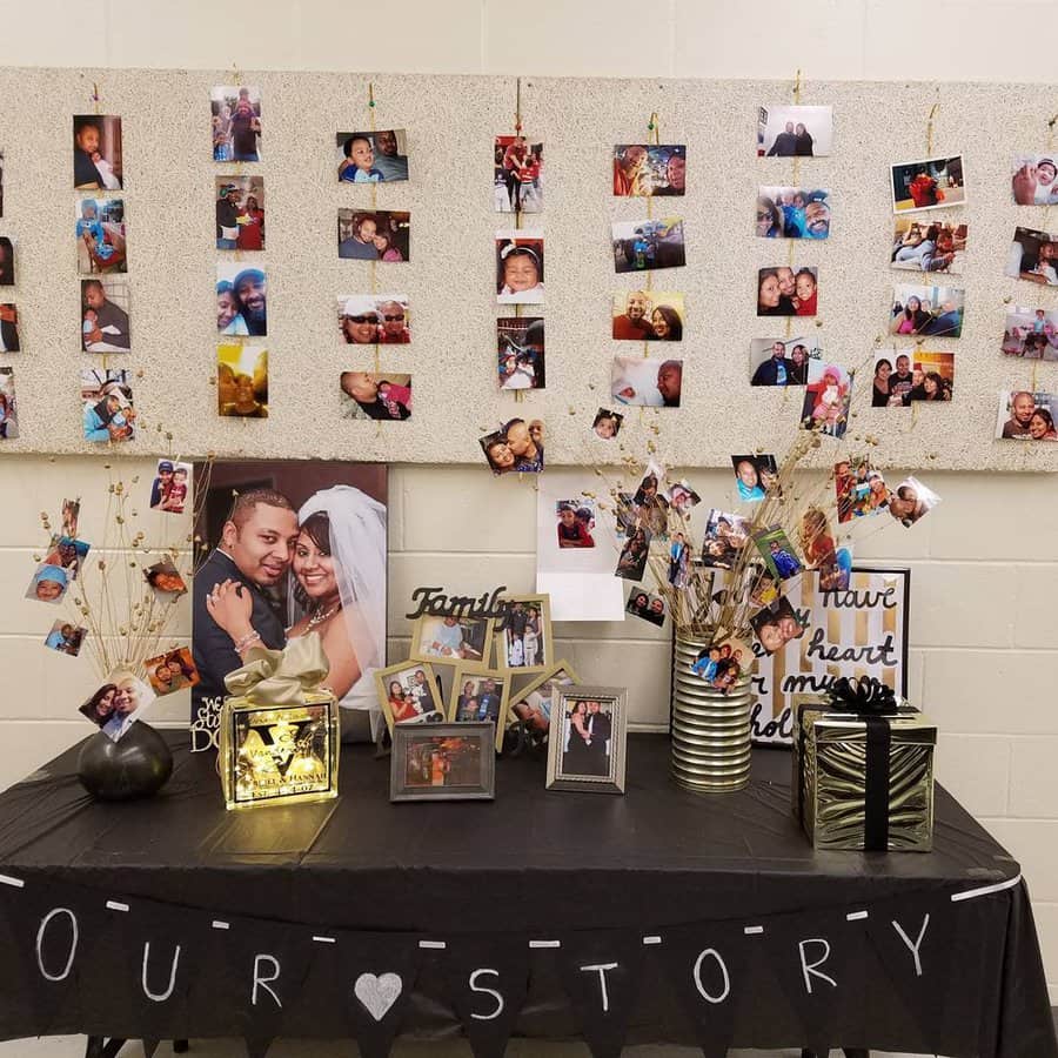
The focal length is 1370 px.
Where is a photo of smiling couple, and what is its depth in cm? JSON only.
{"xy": [293, 576], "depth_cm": 276.1}
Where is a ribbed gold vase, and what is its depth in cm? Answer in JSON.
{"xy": [708, 727], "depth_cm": 249.6}
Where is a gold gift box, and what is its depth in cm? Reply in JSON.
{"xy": [848, 777], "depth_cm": 229.6}
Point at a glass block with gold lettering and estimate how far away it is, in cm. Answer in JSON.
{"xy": [279, 750], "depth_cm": 245.3}
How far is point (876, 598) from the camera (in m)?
2.753
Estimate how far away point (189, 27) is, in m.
2.710
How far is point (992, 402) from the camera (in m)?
2.734
